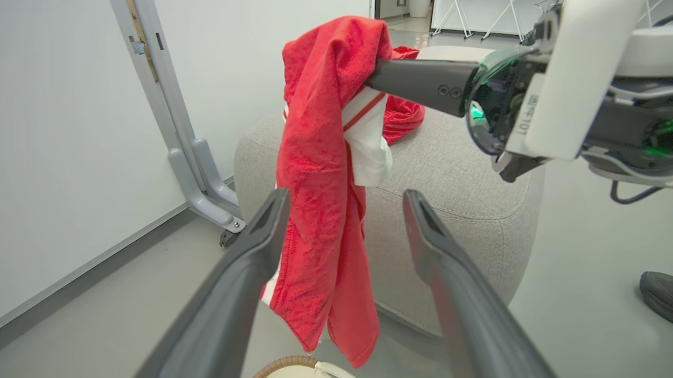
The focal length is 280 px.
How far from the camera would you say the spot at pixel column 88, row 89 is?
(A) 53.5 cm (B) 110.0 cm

(A) 53.5 cm

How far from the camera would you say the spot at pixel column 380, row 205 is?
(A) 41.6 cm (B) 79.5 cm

(A) 41.6 cm

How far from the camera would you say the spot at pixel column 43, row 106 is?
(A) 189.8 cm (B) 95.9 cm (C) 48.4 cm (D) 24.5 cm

(C) 48.4 cm

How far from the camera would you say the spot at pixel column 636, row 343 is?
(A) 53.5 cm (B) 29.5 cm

(A) 53.5 cm

